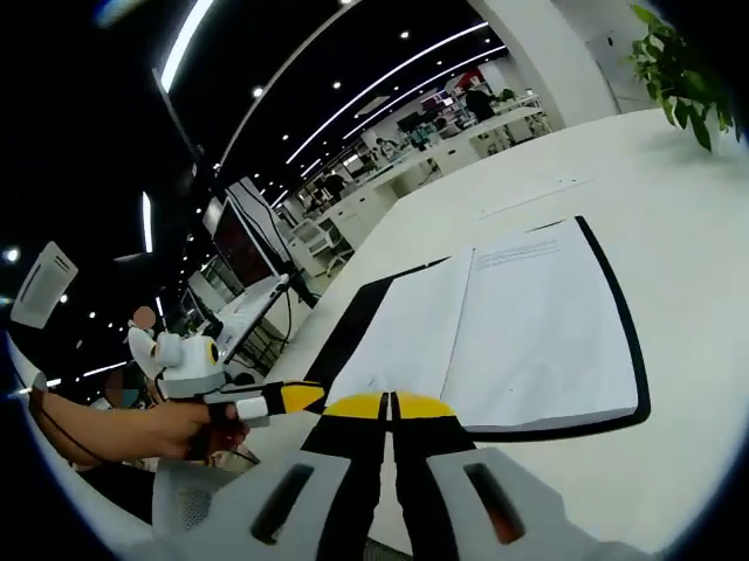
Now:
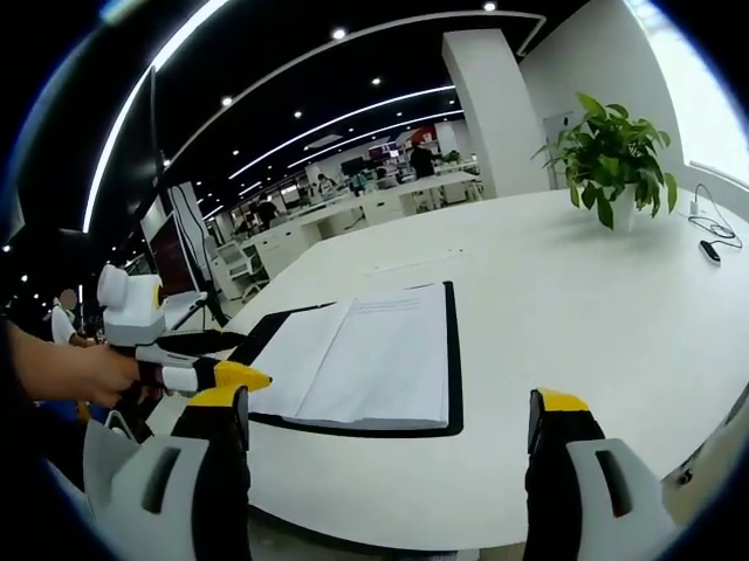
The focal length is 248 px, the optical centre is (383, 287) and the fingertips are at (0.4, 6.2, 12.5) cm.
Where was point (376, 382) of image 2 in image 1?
[539, 357]
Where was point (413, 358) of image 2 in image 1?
[579, 317]
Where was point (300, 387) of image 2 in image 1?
[434, 378]
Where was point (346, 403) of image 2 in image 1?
[505, 397]
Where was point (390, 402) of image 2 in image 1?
[567, 387]
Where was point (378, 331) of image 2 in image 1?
[521, 285]
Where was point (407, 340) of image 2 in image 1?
[563, 293]
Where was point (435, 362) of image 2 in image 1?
[609, 321]
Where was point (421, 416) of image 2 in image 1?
[611, 406]
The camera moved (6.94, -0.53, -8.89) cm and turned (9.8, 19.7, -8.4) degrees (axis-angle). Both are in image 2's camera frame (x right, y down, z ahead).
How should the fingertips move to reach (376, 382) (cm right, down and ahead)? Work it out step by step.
Match in image 1: (539, 357)
Lens distortion: too large to triangulate
Estimated depth ≈ 28.7 cm
Right of the camera ≈ -0.9 cm
Down from the camera ≈ 11.7 cm
From the fingertips = (right, down, depth) − fingertips = (-0.9, 11.7, 28.7) − (0.4, 6.2, 12.5) = (-1.3, 5.5, 16.2) cm
Between the fingers? no
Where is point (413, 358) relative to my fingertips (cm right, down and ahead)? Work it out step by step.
Match in image 1: (579, 317)
Lens distortion: too large to triangulate
Estimated depth ≈ 30.9 cm
Right of the camera ≈ 3.9 cm
Down from the camera ≈ 9.2 cm
From the fingertips = (right, down, depth) − fingertips = (3.9, 9.2, 30.9) − (0.4, 6.2, 12.5) = (3.5, 3.0, 18.4) cm
Between the fingers? no
